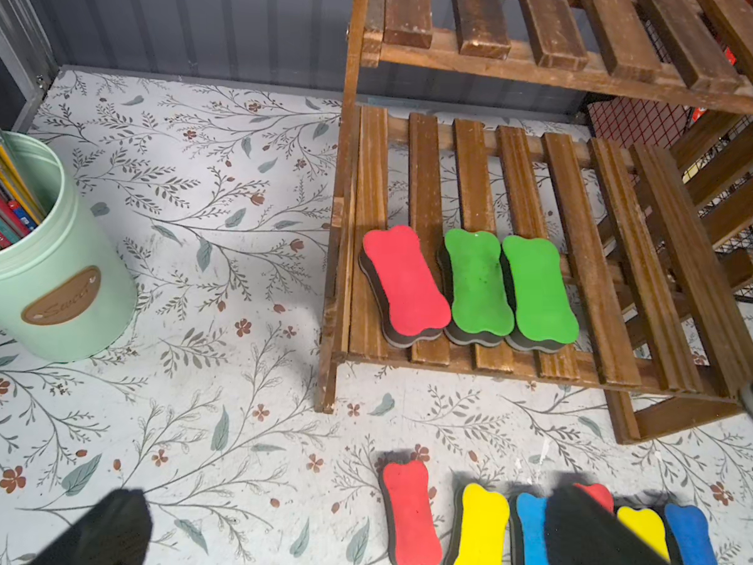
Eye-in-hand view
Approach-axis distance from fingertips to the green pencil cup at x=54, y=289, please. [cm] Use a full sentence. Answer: The forward distance from the fingertips along the approach axis to the green pencil cup at x=54, y=289 is 19.9 centimetres.
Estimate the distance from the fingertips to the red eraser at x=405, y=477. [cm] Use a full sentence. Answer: From the fingertips, the distance to the red eraser at x=405, y=477 comes to 27.4 centimetres.
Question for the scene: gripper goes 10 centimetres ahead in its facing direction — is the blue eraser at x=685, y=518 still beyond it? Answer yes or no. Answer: Yes
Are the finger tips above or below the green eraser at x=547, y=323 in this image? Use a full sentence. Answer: The finger tips appear below the green eraser at x=547, y=323 in the image.
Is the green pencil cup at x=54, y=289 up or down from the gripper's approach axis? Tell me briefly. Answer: Move down.
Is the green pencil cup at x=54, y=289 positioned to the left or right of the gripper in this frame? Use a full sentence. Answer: The side of the gripper that the green pencil cup at x=54, y=289 is on is the left.
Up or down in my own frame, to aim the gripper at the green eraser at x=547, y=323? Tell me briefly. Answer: Shift down.
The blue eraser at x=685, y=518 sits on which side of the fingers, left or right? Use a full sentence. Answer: From the hand's current position, the blue eraser at x=685, y=518 is to the right.
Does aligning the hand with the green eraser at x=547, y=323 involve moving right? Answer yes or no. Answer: Yes
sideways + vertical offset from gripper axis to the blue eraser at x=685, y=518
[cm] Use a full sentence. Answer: The gripper should go 28.5 centimetres to the right and 24.1 centimetres down.
